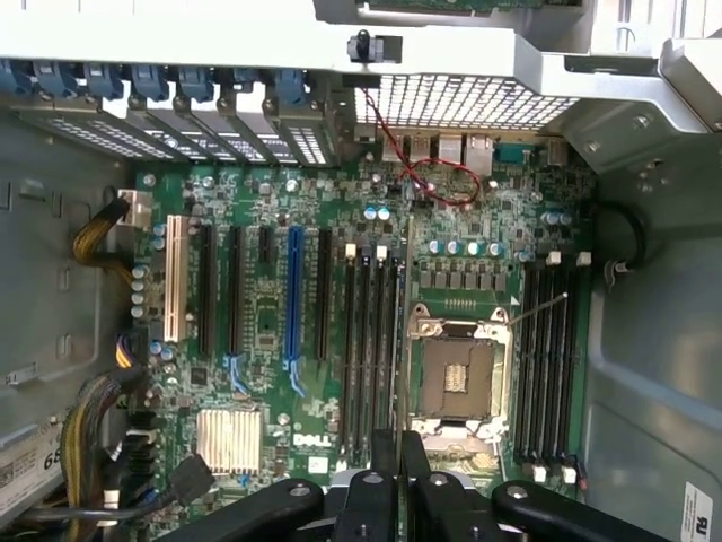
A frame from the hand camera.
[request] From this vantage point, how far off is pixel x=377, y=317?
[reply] 31.3 cm
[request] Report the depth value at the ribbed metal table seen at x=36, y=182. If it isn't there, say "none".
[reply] none
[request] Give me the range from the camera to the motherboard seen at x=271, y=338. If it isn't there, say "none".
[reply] 31.7 cm
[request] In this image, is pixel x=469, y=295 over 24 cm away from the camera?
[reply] Yes
